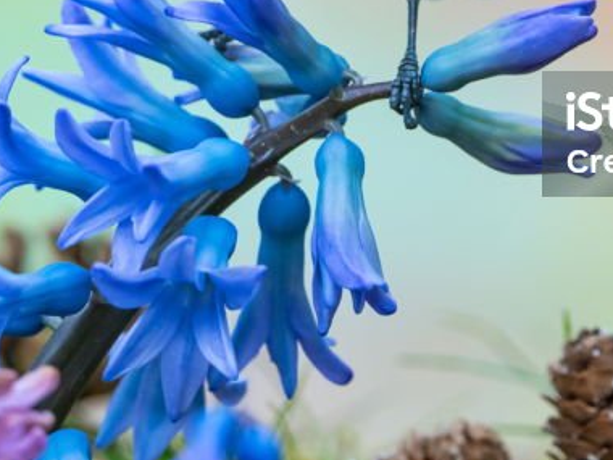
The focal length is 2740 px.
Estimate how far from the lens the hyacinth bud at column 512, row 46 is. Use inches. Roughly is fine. 18 in
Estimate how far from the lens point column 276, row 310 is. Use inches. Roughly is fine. 19 in
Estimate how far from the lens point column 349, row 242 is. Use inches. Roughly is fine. 18 in
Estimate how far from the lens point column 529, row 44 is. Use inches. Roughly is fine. 18 in
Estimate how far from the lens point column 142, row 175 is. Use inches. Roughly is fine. 18 in
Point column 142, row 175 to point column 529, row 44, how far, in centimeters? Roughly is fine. 7 cm
